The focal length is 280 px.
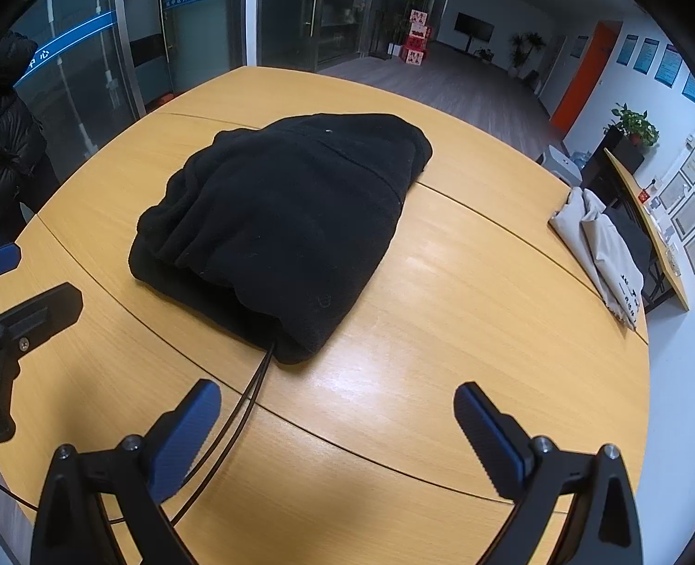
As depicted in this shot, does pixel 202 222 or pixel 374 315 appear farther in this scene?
pixel 374 315

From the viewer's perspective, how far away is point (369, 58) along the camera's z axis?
2875 mm

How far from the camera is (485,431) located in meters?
0.087

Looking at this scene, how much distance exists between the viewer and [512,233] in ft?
1.346

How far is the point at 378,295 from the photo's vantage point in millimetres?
318

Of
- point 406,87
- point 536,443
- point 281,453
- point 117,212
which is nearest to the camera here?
point 536,443

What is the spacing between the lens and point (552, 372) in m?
0.293

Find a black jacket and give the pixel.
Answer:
(6, 141)

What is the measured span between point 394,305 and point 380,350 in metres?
0.055

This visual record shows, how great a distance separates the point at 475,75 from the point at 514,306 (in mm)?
4774

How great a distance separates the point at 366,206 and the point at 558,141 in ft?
12.783

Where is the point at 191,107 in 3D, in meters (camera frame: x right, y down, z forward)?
(-0.370, -0.431, 0.520)

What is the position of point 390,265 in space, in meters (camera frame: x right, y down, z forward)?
(0.051, -0.021, 0.341)

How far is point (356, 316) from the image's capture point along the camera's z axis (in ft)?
0.989

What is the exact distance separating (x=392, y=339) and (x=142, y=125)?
726 mm

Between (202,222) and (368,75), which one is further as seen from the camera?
(368,75)

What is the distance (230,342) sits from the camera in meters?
0.269

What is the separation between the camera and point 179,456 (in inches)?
2.75
